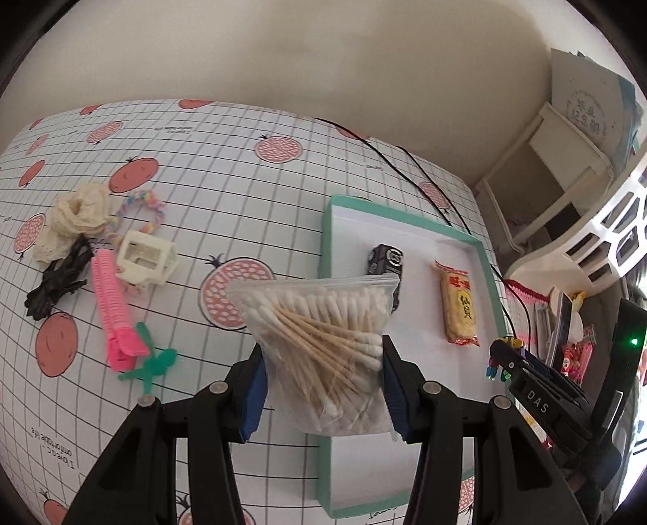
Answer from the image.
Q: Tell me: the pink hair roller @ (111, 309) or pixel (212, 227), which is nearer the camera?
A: pink hair roller @ (111, 309)
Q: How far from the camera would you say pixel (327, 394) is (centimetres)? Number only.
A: 10.2
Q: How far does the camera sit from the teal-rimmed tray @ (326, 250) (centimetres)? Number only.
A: 23.2
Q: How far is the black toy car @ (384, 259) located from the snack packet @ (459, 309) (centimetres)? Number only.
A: 10.0
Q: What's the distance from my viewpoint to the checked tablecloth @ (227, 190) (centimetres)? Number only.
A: 25.2
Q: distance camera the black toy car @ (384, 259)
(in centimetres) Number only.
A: 23.0
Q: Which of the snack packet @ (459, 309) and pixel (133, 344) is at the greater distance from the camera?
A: snack packet @ (459, 309)
